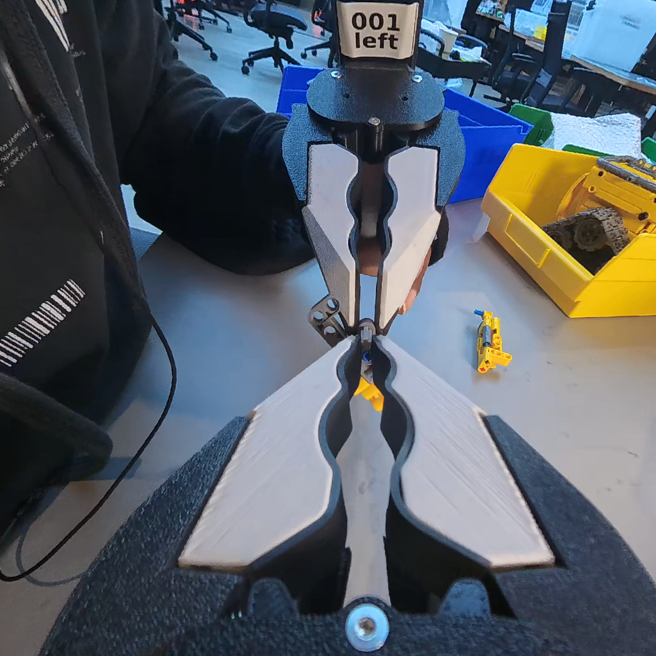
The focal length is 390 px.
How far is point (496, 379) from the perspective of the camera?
29.8 centimetres

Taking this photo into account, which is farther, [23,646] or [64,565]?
[64,565]

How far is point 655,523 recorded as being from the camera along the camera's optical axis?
211 mm

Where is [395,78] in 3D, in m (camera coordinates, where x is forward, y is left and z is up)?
(0.224, -0.040, 0.131)

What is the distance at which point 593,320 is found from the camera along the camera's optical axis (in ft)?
1.276

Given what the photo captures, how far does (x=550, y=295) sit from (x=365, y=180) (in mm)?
292

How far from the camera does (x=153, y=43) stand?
1.107ft

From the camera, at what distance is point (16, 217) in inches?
7.44

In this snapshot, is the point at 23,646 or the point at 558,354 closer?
the point at 23,646

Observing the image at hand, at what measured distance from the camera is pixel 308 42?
4795mm

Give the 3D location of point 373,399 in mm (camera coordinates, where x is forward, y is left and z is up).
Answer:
(261, -34, -51)

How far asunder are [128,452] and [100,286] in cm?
9.2

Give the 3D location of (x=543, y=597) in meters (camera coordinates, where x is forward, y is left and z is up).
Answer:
(0.050, -0.033, -0.041)

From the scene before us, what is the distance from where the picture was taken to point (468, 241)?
19.19 inches

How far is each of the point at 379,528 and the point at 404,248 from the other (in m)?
0.145

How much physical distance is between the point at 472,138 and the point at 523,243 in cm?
16.0

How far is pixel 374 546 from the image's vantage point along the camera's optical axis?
187mm

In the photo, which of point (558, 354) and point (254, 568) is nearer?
point (254, 568)

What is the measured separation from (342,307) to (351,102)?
11.7cm

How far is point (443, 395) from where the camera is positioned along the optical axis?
98mm

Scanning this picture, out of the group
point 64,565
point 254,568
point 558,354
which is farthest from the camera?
point 558,354

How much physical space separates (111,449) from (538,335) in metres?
0.353

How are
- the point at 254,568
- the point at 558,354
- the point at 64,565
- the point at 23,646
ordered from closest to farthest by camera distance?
the point at 254,568
the point at 23,646
the point at 64,565
the point at 558,354
